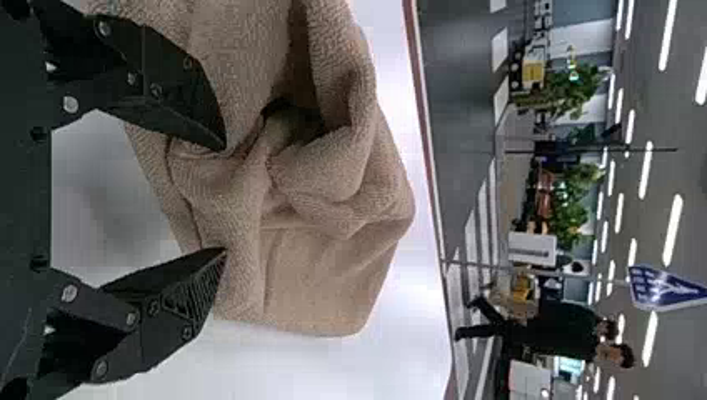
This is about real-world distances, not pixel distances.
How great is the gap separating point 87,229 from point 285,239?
0.136 metres

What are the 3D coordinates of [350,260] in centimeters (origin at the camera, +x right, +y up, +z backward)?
(-0.2, -5.6, -32.6)

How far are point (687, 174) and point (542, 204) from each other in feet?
17.937

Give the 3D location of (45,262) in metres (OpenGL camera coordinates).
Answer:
(-0.082, -0.017, -0.095)

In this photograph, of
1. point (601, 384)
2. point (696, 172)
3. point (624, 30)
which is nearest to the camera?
point (696, 172)

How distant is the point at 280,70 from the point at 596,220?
13289mm

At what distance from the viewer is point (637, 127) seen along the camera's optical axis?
27.808 ft

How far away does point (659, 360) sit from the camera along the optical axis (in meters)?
6.040

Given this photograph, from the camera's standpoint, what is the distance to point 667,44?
651.9 cm

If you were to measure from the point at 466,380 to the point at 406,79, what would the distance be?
5.478 meters

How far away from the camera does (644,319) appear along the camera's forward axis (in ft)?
22.287

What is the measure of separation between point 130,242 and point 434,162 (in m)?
3.313

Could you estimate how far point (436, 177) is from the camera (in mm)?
3408

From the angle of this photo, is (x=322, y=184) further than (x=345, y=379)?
No

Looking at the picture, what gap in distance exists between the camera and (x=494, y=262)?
6753 millimetres

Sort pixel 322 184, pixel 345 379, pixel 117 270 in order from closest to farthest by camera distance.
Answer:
pixel 117 270, pixel 322 184, pixel 345 379

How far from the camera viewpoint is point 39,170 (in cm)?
9.4

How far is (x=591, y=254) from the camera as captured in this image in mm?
11219

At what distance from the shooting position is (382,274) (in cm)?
36.2

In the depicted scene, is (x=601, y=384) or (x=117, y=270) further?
(x=601, y=384)

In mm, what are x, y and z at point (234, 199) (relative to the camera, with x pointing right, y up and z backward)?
(-66, 0, -198)

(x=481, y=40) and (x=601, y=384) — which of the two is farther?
(x=601, y=384)

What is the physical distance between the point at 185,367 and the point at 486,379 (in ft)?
24.792
